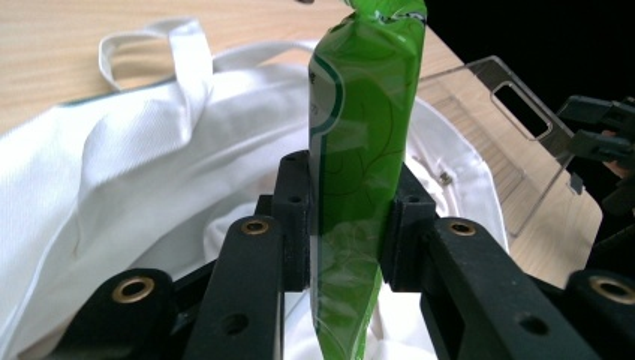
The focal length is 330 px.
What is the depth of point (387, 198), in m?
0.08
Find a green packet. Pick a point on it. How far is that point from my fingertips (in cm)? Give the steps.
Where the fingertips would meet: pixel (345, 201), depth ≈ 11.4 cm
Green packet: pixel (364, 65), depth ≈ 6.9 cm
Ahead = object depth - fingertip depth = 6.9 - 11.4 = -4.5 cm
Right of the fingertips ≈ 0.1 cm
Down from the fingertips ≈ -3.2 cm
Distance = √(ahead² + right² + down²) = √((-4.5)² + 0.1² + (-3.2)²) = 5.5 cm
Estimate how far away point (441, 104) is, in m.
0.46
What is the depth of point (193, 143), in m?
0.17
